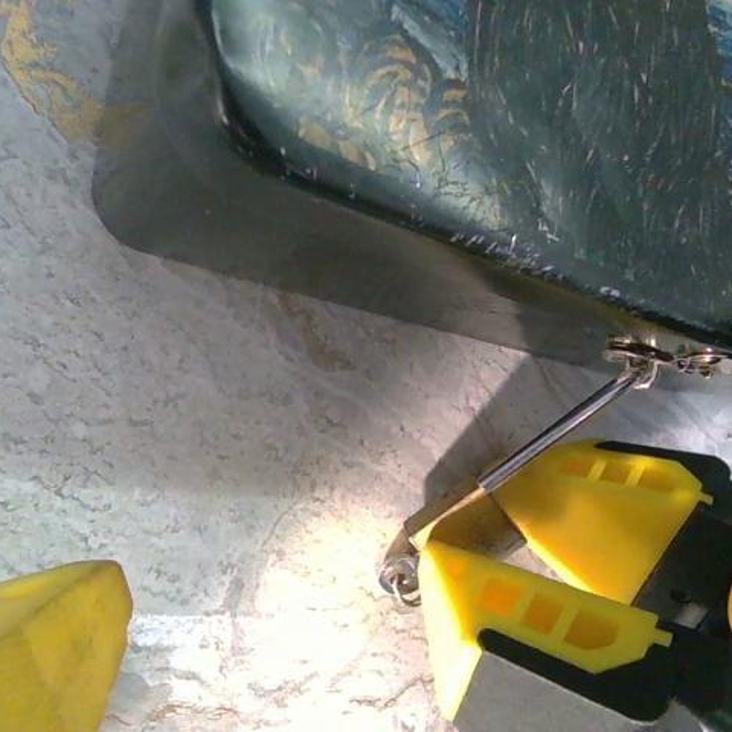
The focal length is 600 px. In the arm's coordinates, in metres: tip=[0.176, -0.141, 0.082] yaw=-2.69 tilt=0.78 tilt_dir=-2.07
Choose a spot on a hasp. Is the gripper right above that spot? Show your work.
Hasp: pixel (670, 362)
Where the gripper would land: (243, 498)
Gap right in the picture ≈ 0.074 m
Gap up in the picture ≈ 0.033 m
Picture right, in the arm's axes = (cos(yaw), sin(yaw)) = (cos(-2.69), sin(-2.69)) = (-0.900, -0.436)
Picture up, in the arm's axes = (-sin(yaw), cos(yaw)) = (0.436, -0.900)
Move = gap right × picture right + gap up × picture up = 0.074 × (-0.900, -0.436) + 0.033 × (0.436, -0.900) = (-0.052, -0.062) m
New position = tip + move = (0.176, -0.141) + (-0.052, -0.062) = (0.124, -0.203) m
Length of the move = √((-0.052)² + (-0.062)²) = 0.081 m
Lined up (within 0.02 m)? 0.081 ≥ 0.02, so no
